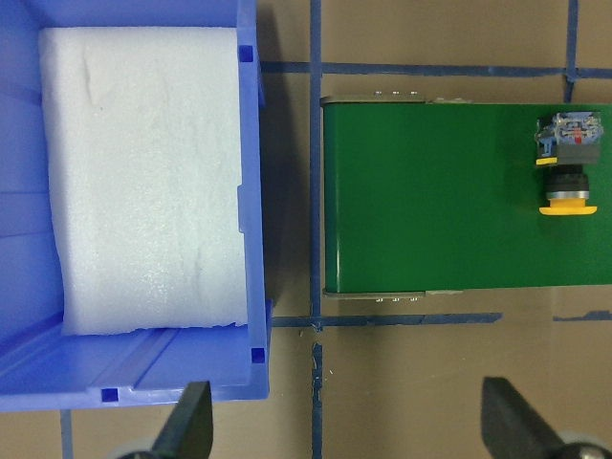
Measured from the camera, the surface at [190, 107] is 375 mm away.
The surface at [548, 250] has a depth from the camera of 361 mm.
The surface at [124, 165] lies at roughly 374 mm from the camera.
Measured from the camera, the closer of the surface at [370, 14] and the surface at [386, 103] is the surface at [386, 103].
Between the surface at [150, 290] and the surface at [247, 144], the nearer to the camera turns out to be the surface at [247, 144].
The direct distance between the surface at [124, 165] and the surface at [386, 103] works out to 223 mm.
